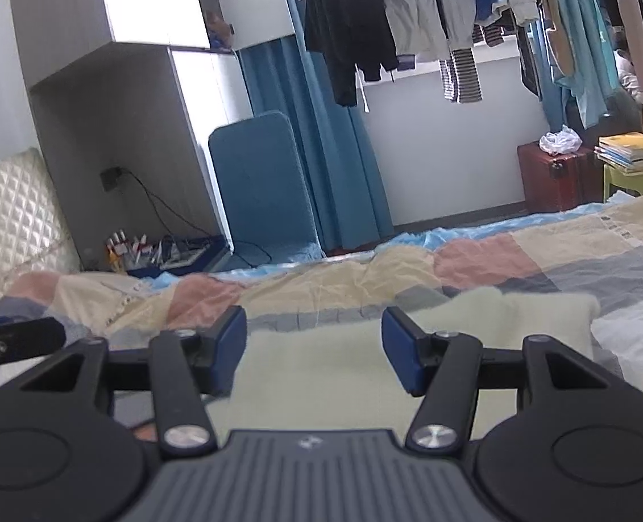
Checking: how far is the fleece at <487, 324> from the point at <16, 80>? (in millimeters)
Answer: About 1686 millimeters apart.
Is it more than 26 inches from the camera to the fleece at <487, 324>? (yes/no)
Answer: no
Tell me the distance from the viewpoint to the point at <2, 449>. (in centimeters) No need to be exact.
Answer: I'd say 5 centimeters.
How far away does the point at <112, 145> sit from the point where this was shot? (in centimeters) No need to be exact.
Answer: 157 centimeters, roughly.
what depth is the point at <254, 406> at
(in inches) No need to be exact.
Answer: About 19 inches from the camera.
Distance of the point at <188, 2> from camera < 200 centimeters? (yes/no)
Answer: yes
